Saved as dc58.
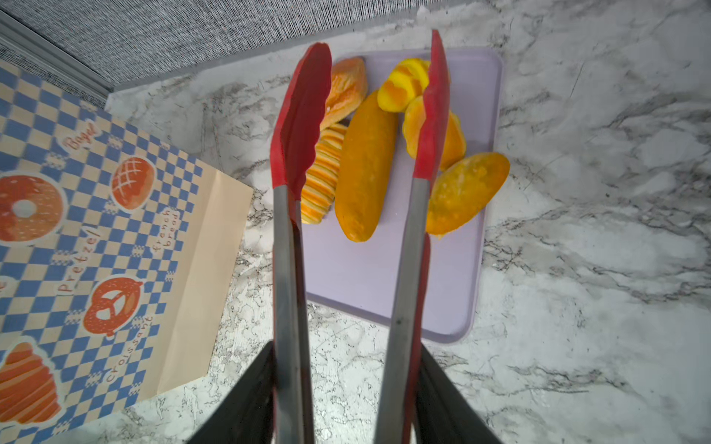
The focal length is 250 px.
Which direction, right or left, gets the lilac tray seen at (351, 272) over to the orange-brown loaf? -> left
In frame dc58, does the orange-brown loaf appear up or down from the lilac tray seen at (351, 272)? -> up
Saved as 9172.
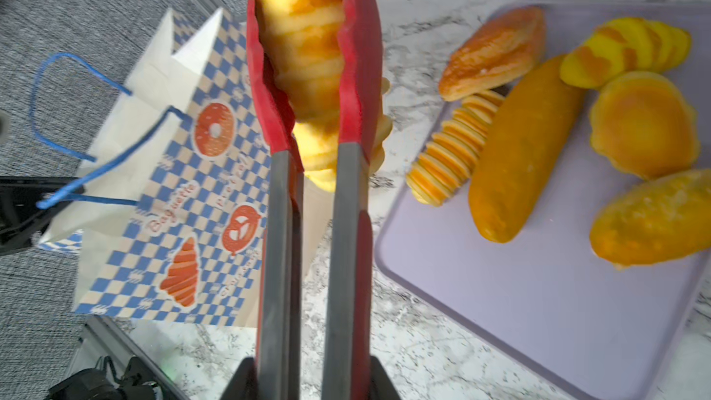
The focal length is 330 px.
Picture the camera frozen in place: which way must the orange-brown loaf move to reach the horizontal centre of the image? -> left
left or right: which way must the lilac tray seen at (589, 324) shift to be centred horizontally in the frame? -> left
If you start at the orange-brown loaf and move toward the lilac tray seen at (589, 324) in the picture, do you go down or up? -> down
